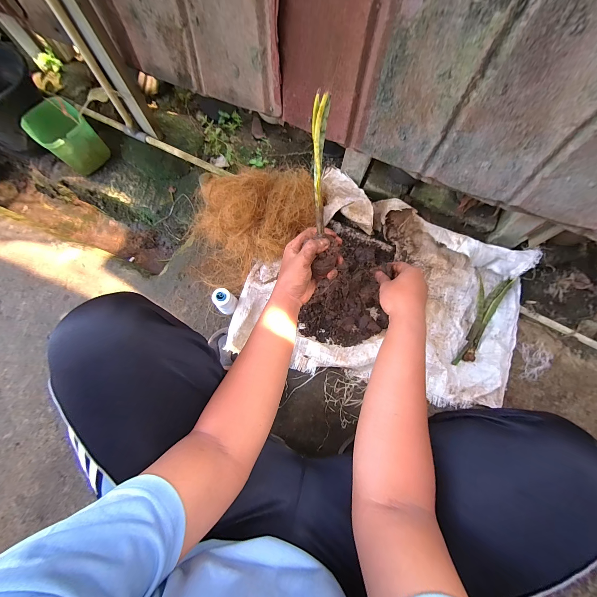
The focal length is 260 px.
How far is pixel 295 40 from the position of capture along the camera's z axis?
1.671 feet

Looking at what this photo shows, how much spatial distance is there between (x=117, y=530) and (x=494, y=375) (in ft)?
2.785

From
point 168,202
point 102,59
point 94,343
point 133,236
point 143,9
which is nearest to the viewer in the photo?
point 94,343

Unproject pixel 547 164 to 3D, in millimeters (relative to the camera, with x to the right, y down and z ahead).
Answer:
(483, -259, 505)

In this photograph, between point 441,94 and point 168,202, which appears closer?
point 441,94

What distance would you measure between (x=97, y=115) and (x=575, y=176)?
49.07 inches

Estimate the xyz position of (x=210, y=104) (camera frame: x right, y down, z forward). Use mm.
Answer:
(-318, -697, 937)

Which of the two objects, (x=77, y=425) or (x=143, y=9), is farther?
(x=143, y=9)

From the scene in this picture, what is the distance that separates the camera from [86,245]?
0.826 meters

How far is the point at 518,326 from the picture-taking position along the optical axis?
2.546 feet

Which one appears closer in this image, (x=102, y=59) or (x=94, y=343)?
(x=94, y=343)

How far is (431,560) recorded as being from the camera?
0.245 meters

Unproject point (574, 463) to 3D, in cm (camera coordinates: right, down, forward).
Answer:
(28.3, 16.9, 26.7)

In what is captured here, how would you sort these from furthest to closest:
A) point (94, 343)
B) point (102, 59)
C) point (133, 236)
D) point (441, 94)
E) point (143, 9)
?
1. point (133, 236)
2. point (102, 59)
3. point (143, 9)
4. point (441, 94)
5. point (94, 343)

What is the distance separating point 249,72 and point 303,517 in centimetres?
86.2

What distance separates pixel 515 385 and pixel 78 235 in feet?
4.975

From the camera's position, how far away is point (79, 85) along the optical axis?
931mm

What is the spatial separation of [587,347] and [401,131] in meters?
0.822

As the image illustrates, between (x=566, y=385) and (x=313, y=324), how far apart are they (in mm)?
729

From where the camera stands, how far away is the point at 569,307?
0.786 meters

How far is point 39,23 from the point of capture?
70.7cm

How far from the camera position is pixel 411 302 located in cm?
39.6

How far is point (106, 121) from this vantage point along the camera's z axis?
2.722 ft
